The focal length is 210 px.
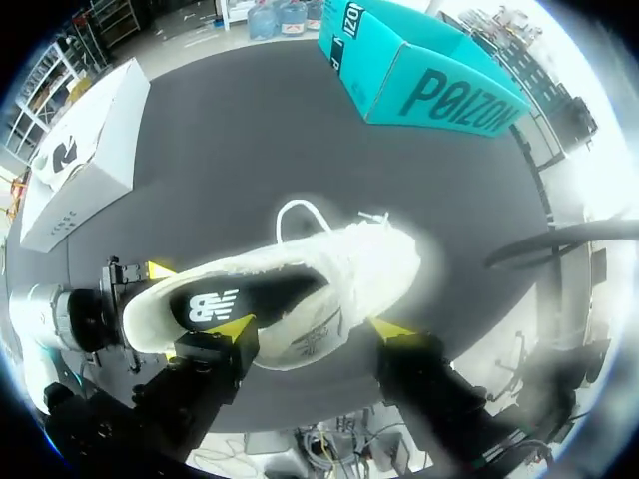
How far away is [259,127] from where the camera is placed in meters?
0.263

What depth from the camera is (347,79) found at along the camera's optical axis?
0.891ft

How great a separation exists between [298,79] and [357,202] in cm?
25.1

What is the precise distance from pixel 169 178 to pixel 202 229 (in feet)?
0.329

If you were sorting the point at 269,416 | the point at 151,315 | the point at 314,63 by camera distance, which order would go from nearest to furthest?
1. the point at 151,315
2. the point at 269,416
3. the point at 314,63

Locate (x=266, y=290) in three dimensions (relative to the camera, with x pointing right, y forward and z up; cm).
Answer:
(-4.6, 20.2, -4.9)

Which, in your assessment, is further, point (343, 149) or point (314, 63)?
point (314, 63)

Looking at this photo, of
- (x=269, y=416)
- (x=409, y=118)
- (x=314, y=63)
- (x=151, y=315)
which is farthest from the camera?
(x=314, y=63)

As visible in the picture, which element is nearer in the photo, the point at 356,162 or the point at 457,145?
the point at 356,162

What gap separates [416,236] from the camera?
26.0 centimetres

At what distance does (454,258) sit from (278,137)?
310 millimetres

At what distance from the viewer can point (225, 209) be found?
24.0cm

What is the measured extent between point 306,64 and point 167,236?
15.15 inches

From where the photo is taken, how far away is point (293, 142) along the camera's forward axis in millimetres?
264

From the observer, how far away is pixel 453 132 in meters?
0.309

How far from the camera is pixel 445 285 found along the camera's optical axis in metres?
0.254

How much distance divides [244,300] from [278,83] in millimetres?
341

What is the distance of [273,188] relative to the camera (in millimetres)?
250

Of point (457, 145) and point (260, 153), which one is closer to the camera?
point (260, 153)

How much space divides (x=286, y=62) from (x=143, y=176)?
329mm

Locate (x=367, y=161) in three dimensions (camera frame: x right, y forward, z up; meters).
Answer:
(0.076, 0.271, 0.112)

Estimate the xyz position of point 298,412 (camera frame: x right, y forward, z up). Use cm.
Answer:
(-1.9, 20.7, -22.3)

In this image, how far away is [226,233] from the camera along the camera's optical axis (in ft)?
0.772
